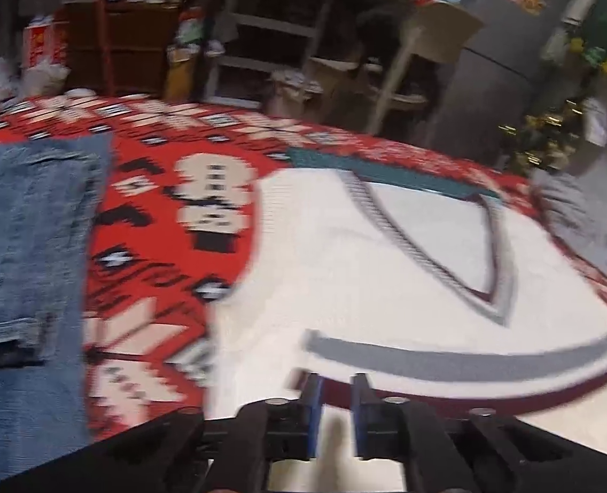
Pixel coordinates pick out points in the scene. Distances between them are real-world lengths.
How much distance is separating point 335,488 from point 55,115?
45.5 cm

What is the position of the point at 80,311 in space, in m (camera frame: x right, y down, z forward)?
(-0.115, 0.030, 0.180)

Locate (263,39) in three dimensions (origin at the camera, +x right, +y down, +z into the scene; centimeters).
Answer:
(-20.2, -95.7, 165.3)

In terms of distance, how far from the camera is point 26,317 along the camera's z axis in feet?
0.50

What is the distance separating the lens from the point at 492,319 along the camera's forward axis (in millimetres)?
275

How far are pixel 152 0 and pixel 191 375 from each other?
1.67 metres

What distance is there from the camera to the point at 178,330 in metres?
0.21

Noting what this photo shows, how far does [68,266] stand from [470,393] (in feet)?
0.80

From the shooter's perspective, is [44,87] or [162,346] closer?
[162,346]

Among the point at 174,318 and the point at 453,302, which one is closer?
the point at 174,318

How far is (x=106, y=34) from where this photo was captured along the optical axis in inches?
51.18

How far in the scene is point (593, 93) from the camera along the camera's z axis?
1211 mm

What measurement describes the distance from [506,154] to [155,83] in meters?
1.54

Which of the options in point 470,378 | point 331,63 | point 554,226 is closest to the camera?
point 470,378

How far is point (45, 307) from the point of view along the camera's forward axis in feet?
0.53

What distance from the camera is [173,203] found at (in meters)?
0.30

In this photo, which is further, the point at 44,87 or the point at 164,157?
the point at 44,87

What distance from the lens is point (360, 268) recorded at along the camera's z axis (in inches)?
11.04

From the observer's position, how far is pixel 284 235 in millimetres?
286

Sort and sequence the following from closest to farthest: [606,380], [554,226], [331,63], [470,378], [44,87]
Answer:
[470,378]
[606,380]
[554,226]
[331,63]
[44,87]

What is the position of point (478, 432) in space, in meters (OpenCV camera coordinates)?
(0.040, 0.042, 0.077)

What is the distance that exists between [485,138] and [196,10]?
1.43 metres

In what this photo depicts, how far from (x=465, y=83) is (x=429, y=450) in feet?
5.79
